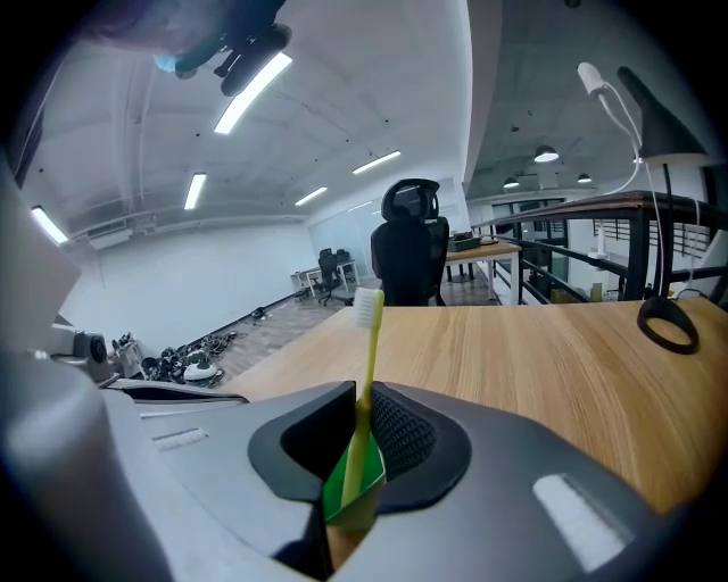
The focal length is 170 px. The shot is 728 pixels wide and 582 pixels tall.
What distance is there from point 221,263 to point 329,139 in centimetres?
399.9

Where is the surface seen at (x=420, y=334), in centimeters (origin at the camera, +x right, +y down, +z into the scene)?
(11.1, 7.8, 32.4)

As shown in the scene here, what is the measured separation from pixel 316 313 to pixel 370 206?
3.465 metres

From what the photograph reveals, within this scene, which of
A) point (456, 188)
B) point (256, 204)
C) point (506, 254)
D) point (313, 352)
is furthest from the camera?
point (256, 204)

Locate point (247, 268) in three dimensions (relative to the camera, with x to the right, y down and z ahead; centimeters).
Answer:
(-328.6, -74.1, 428.2)

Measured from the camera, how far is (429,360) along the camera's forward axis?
0.246 meters

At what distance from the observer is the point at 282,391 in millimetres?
255

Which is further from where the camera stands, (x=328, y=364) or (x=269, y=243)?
(x=269, y=243)

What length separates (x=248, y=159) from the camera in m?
2.645

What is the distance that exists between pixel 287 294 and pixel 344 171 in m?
4.240

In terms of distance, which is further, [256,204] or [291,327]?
[256,204]

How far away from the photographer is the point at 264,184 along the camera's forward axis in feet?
12.832

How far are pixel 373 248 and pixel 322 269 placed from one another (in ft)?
9.607

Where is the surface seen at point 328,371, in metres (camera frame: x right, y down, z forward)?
(-0.063, 0.135, 0.286)

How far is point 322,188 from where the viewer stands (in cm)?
405.2

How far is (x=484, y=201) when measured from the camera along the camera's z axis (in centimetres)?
455.7

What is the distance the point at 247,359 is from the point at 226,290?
2.872m

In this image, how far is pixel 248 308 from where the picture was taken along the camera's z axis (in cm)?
426.4

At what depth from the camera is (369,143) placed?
3.410 m

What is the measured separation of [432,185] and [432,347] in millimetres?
658

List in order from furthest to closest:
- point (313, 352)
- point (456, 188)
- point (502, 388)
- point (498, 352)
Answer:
point (456, 188) > point (313, 352) > point (498, 352) > point (502, 388)

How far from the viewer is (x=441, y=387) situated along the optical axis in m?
0.193
